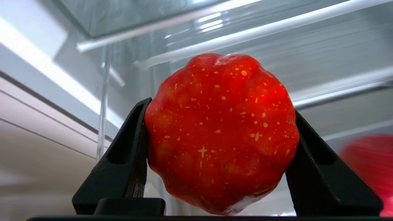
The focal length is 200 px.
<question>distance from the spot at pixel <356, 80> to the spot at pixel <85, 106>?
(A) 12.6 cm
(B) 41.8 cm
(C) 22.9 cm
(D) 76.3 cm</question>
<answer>(B) 41.8 cm</answer>
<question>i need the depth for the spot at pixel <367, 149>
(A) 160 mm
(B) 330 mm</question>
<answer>(A) 160 mm</answer>
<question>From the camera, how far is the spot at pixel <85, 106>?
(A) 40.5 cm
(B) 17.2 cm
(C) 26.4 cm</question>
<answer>(C) 26.4 cm</answer>
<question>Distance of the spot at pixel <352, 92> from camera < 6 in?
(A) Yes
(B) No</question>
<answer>(B) No</answer>
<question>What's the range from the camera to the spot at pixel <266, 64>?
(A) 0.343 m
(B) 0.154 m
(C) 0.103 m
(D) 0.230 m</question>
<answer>(A) 0.343 m</answer>
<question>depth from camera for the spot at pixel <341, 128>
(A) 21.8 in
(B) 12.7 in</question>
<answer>(B) 12.7 in</answer>
